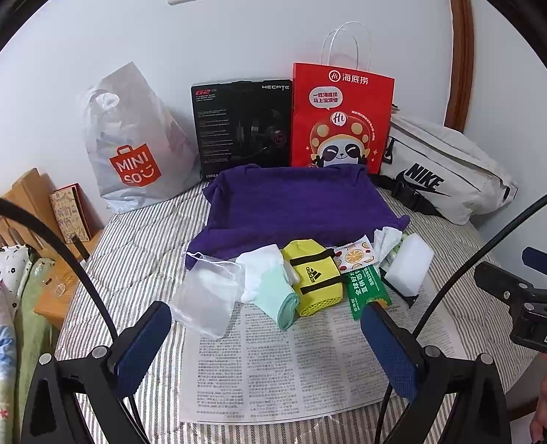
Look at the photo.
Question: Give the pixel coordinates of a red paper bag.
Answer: (340, 119)

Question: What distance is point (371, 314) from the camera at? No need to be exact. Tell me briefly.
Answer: Point (371, 314) sits 10 cm from the camera.

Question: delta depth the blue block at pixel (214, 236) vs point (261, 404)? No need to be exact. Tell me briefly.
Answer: This photo doesn't show any blue block.

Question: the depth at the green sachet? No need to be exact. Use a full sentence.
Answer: The image puts the green sachet at a depth of 28 cm.

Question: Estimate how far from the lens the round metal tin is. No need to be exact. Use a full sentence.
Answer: This image doesn't seem to have a round metal tin in it.

